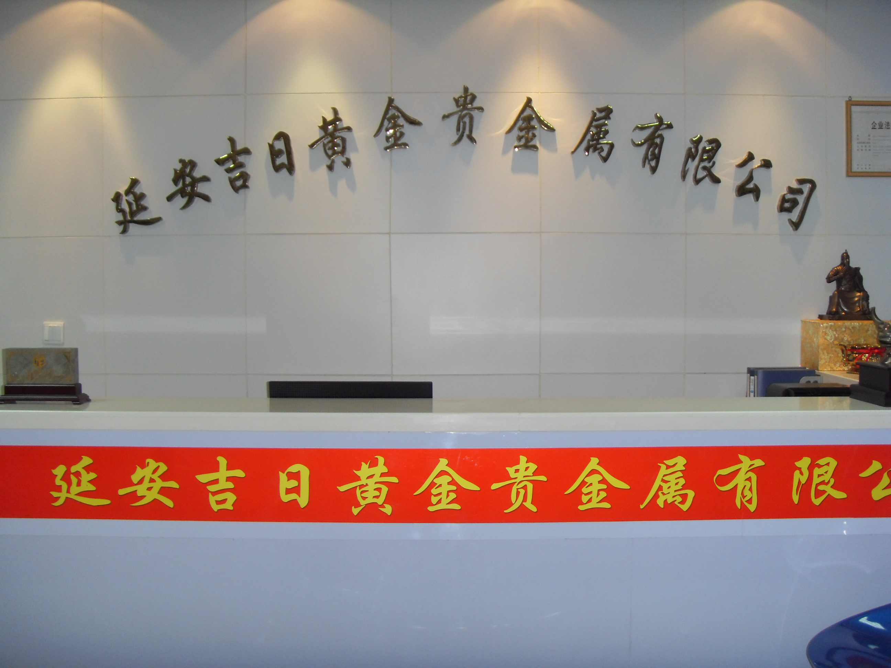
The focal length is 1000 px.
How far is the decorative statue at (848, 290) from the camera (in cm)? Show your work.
Edge pixels: (844, 251), (844, 320)
Real size ≈ 27.8 cm
Size in the image = 320 - 251 = 69 px
Distance = focal length * real size / size in the image = 1000 * 27.8 / 69 = 402.9 cm
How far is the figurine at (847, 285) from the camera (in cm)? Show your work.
Edge pixels: (844, 251), (844, 320)
Real size ≈ 27.8 cm
Size in the image = 320 - 251 = 69 px
Distance = focal length * real size / size in the image = 1000 * 27.8 / 69 = 402.9 cm
